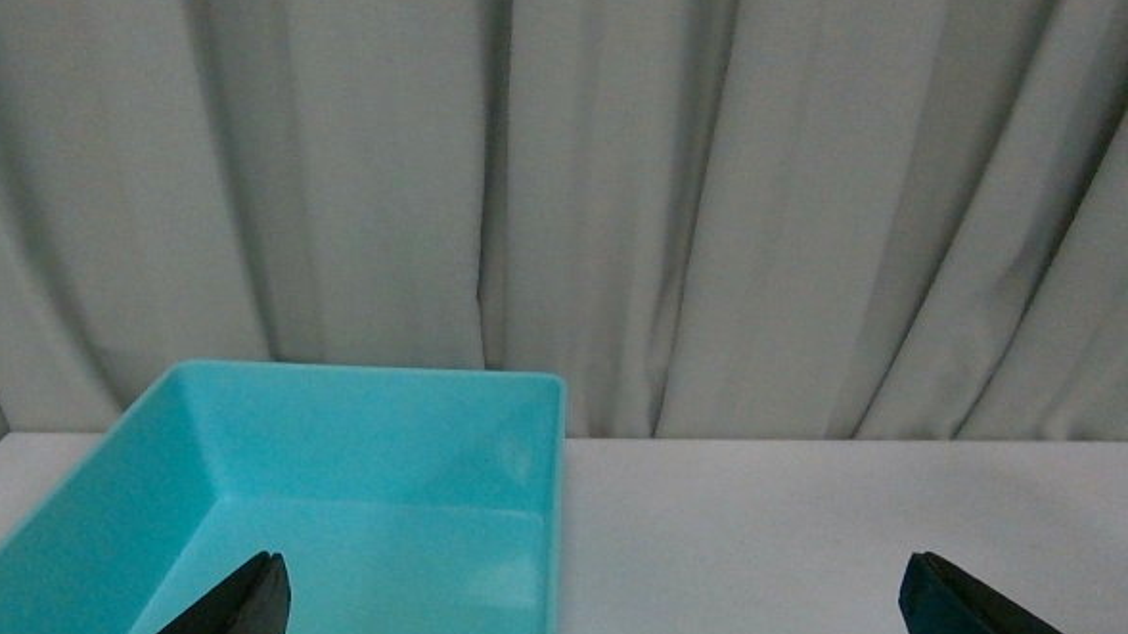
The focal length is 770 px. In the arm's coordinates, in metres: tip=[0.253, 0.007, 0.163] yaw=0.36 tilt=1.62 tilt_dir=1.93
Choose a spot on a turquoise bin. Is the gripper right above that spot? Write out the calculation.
Turquoise bin: at (188, 560)
Spot straight below the gripper: below the picture
Gap right in the picture ≈ -0.200 m
Gap up in the picture ≈ 0.285 m
Picture right, in the arm's axes = (cos(yaw), sin(yaw)) = (cos(0.36), sin(0.36)) = (0.936, 0.352)
Picture up, in the arm's axes = (-sin(yaw), cos(yaw)) = (-0.352, 0.936)
Move = gap right × picture right + gap up × picture up = -0.200 × (0.936, 0.352) + 0.285 × (-0.352, 0.936) = (-0.288, 0.196) m
Goal = tip + move = (0.253, 0.007) + (-0.288, 0.196) = (-0.035, 0.203) m
Distance to move = √((-0.288)² + 0.196²) = 0.348 m
Lined up (within 0.02 m)? 0.348 ≥ 0.02, so no
